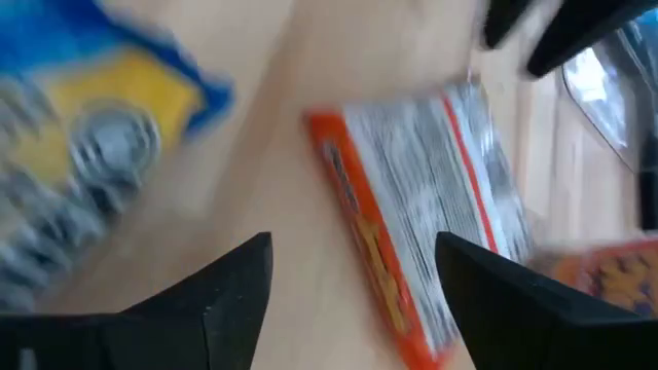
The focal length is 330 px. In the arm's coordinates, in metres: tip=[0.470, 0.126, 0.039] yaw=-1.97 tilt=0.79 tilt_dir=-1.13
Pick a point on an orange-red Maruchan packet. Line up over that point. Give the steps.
Orange-red Maruchan packet: at (377, 143)
Going straight down, the gripper lands at: (291, 246)
Offset right in the image ≈ 0.041 m
Offset up in the image ≈ 0.051 m
Image right, in the arm's axes = (cos(yaw), sin(yaw)) = (cos(-1.97), sin(-1.97)) = (-0.389, -0.921)
Image up, in the arm's axes = (-sin(yaw), cos(yaw)) = (0.921, -0.389)
Move = offset right × image right + offset up × image up = 0.041 × (-0.389, -0.921) + 0.051 × (0.921, -0.389) = (0.031, -0.058) m
New position = tip + move = (0.470, 0.126) + (0.031, -0.058) = (0.501, 0.068) m
Distance to move = √(0.031² + (-0.058)²) = 0.066 m
Lined up before moving (within 0.02 m)? 0.066 ≥ 0.02, so no
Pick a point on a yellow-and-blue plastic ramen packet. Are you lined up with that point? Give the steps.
Yellow-and-blue plastic ramen packet: at (106, 97)
Going straight down, the gripper lands at: (291, 246)
Offset right in the image ≈ -0.073 m
Offset up in the image ≈ 0.037 m
Image right, in the arm's axes = (cos(yaw), sin(yaw)) = (cos(-1.97), sin(-1.97)) = (-0.389, -0.921)
Image up, in the arm's axes = (-sin(yaw), cos(yaw)) = (0.921, -0.389)
Move = offset right × image right + offset up × image up = -0.073 × (-0.389, -0.921) + 0.037 × (0.921, -0.389) = (0.062, 0.053) m
New position = tip + move = (0.470, 0.126) + (0.062, 0.053) = (0.532, 0.179) m
Distance to move = √(0.062² + 0.053²) = 0.082 m
Lined up (within 0.02 m)? 0.082 ≥ 0.02, so no
